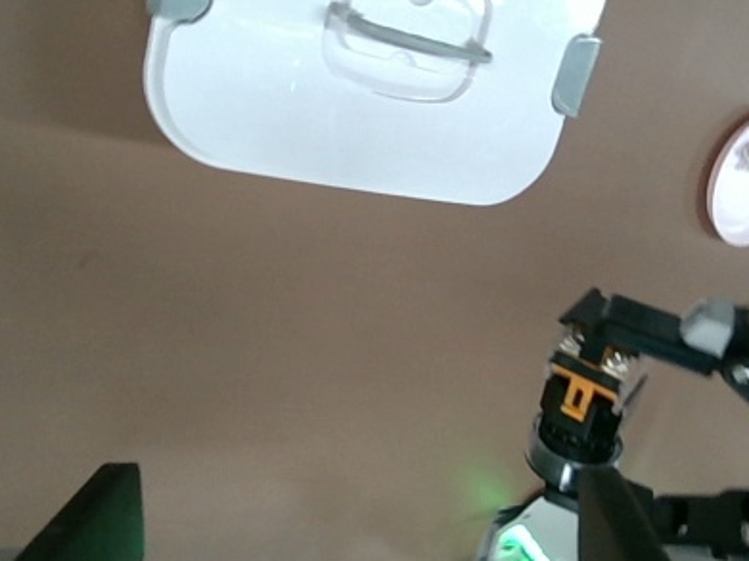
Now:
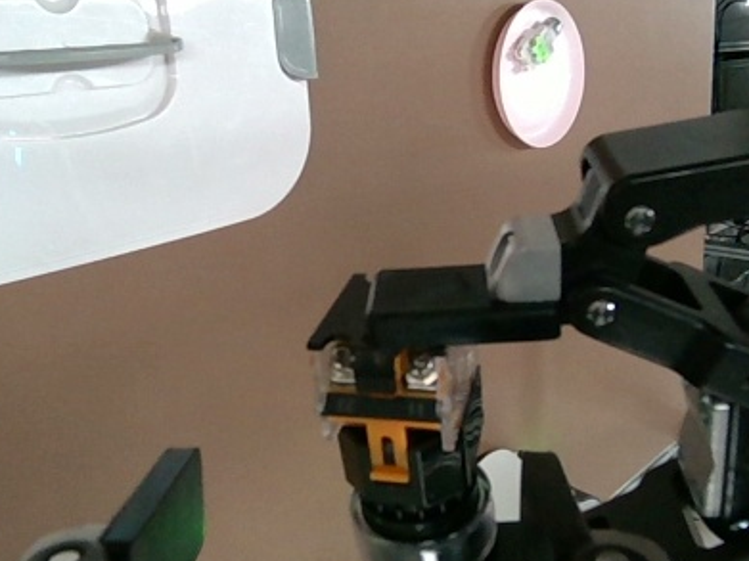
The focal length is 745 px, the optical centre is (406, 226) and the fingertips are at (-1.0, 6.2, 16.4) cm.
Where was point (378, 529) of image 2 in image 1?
[545, 441]
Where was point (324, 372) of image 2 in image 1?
[559, 337]
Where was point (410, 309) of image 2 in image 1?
[629, 324]
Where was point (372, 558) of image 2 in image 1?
[533, 454]
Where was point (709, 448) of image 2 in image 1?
out of view
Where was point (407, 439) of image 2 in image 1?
[592, 396]
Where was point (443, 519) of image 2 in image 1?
[588, 453]
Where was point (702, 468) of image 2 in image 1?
out of view
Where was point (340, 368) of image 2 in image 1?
[570, 339]
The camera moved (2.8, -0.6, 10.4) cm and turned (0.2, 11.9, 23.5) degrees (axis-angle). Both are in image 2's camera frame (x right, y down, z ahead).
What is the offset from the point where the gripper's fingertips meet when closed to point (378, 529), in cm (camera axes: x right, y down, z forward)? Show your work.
In image 1: (545, 441)
Lens distortion: small
Corrected for the turn = (545, 441) rotated by (-0.2, -11.9, -23.5) degrees = (465, 397)
Shift in y = 397 - 529 = -132 px
Pixels from centre = 397 - 226 = 171 px
Depth = (focal length * move down - pixels from centre * move ahead) / shift = (745 * (-0.6) - 171 * 10.4) / (-132) = (-447 - 1778.4) / (-132) = -2225.4 / (-132) = 16.9 cm
Right of the camera = (x - centre x) * depth / focal length = (378 - 406) * 16.9 / 745 = -0.6 cm
Down from the camera = (y - centre y) * depth / focal length = (529 - 226) * 16.9 / 745 = 6.9 cm
From the fingertips = (right, down, depth) - fingertips = (-0.6, 6.9, 16.9) - (-1.0, 6.2, 16.4) = (0.4, 0.7, 0.5) cm
Between the fingers? yes
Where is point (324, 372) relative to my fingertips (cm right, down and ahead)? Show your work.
In image 1: (559, 337)
Lens distortion: small
Corrected for the turn = (559, 337) rotated by (-0.2, -11.9, -23.5) degrees = (437, 299)
Shift in x = 437 - 324 = 113 px
Pixels from centre = 437 - 406 = 31 px
Depth = (focal length * move right - pixels from centre * move ahead) / shift = (745 * 2.8 - 31 * 10.4) / 113 = (2086 - 322.4) / 113 = 1763.6 / 113 = 15.6 cm
Right of the camera = (x - centre x) * depth / focal length = (324 - 406) * 15.6 / 745 = -1.7 cm
Down from the camera = (y - centre y) * depth / focal length = (372 - 226) * 15.6 / 745 = 3.1 cm
From the fingertips = (right, down, depth) - fingertips = (-1.7, 3.1, 15.6) - (-1.0, 6.2, 16.4) = (-0.7, -3.1, -0.8) cm
Between the fingers? no
